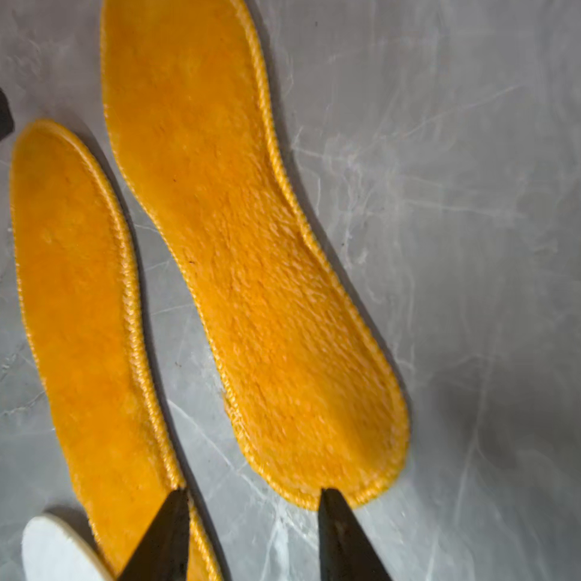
Verify: TCP axis passes within 3.6 centimeters of the fuzzy orange insole at <80, 294>.
[A] No
[B] Yes
Answer:
A
Along the gripper's pointing direction, how far is the fingertip plane from the fuzzy orange insole at <80, 294>?
[A] 42.6 centimeters
[B] 5.2 centimeters
[C] 10.5 centimeters
[D] 21.1 centimeters
Answer:
C
